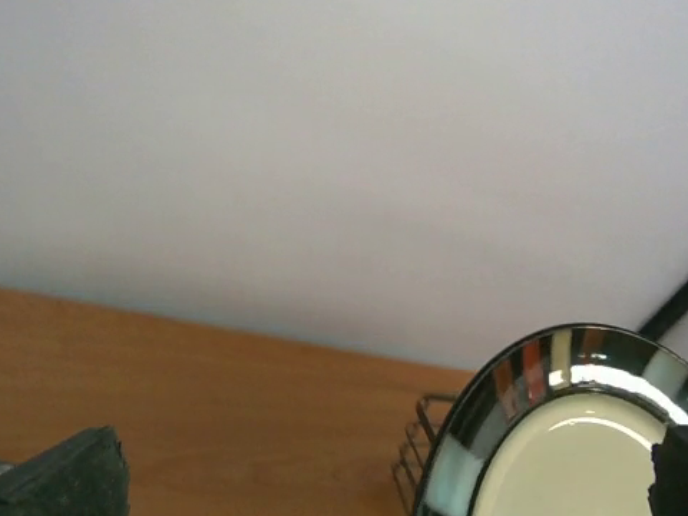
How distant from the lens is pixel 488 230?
72.4 cm

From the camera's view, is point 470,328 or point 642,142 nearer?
point 642,142

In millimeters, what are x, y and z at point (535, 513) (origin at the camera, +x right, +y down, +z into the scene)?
(84, 112, 239)

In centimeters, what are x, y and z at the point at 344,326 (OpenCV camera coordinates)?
(0.2, 9.2, 75.8)

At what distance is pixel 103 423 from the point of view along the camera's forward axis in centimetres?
51.0

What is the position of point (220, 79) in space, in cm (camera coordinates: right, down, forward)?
(-11.3, -16.4, 52.2)

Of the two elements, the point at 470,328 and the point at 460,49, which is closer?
the point at 460,49

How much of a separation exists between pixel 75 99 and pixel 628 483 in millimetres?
507

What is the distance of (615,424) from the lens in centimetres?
27.0

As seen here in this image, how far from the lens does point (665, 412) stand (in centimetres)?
27.8

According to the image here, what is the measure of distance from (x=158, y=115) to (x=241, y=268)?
20.1 cm

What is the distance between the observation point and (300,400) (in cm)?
65.6

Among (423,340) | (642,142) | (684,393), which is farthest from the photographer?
(423,340)

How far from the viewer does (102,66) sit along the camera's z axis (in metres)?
0.490

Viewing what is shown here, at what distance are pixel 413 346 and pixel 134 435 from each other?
1.395 ft

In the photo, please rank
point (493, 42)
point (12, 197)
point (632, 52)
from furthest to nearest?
point (632, 52)
point (493, 42)
point (12, 197)

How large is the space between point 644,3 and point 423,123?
27.6 cm

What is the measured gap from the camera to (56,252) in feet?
1.906

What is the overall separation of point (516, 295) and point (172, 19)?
0.586 metres

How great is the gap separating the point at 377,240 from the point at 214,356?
0.233 metres

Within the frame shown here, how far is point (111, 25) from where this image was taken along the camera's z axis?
47.3 centimetres

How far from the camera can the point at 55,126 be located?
0.509m

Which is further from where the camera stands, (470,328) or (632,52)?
(470,328)
